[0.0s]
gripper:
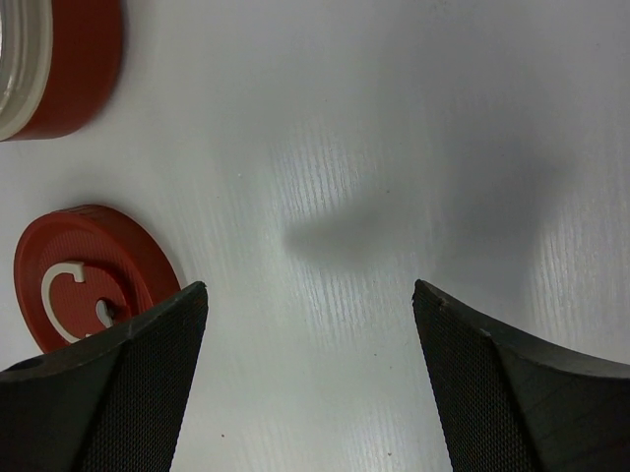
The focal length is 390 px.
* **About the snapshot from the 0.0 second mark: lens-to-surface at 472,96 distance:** 13.8 centimeters
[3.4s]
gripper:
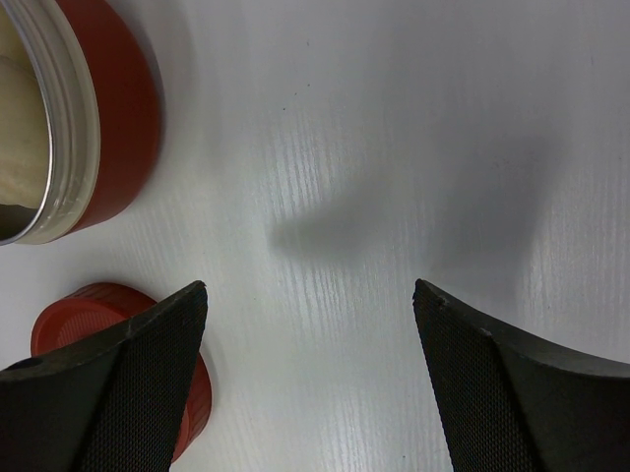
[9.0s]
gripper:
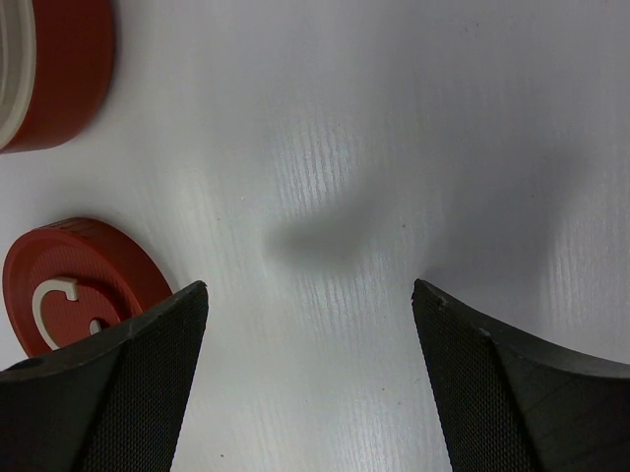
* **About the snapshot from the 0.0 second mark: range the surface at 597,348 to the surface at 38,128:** 25.5 centimeters
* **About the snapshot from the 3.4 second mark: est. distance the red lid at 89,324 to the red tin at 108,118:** 13.2 centimeters
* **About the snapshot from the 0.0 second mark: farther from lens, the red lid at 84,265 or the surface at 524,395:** The red lid at 84,265
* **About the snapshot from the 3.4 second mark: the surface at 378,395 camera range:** 18.2 centimeters
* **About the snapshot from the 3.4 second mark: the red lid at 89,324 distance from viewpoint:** 21.9 centimeters
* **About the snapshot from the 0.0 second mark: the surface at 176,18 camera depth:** 17.3 centimeters
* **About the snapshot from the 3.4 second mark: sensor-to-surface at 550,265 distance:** 14.1 centimeters
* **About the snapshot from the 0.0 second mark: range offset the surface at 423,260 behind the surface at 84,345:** 7.2 centimeters
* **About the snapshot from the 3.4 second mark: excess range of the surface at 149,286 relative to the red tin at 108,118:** 6.6 centimeters
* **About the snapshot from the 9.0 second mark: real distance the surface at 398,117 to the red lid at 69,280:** 18.7 centimeters
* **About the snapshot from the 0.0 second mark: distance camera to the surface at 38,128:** 17.7 centimeters
